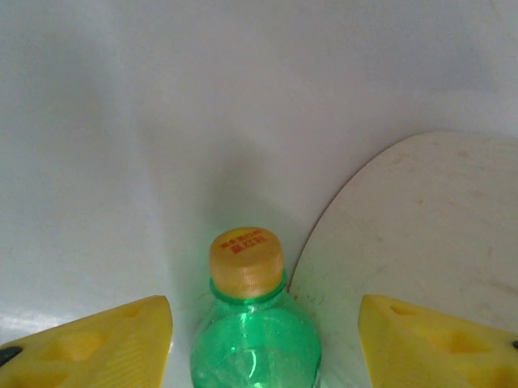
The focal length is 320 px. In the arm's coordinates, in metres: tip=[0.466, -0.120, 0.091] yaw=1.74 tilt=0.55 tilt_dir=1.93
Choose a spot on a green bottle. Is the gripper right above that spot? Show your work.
Green bottle: pixel (255, 347)
Going straight down, the gripper lands at: (218, 260)
Offset right in the picture ≈ 0.008 m
Offset up in the picture ≈ -0.037 m
Picture right, in the arm's axes = (cos(yaw), sin(yaw)) = (cos(1.74), sin(1.74)) = (-0.168, 0.986)
Picture up, in the arm's axes = (-sin(yaw), cos(yaw)) = (-0.986, -0.168)
Move = offset right × picture right + offset up × picture up = 0.008 × (-0.168, 0.986) + (-0.037) × (-0.986, -0.168) = (0.035, 0.014) m
Goal = tip + move = (0.466, -0.120) + (0.035, 0.014) = (0.501, -0.106) m
Length of the move = √(0.035² + 0.014²) = 0.038 m
Lined up (within 0.02 m)? 0.038 ≥ 0.02, so no
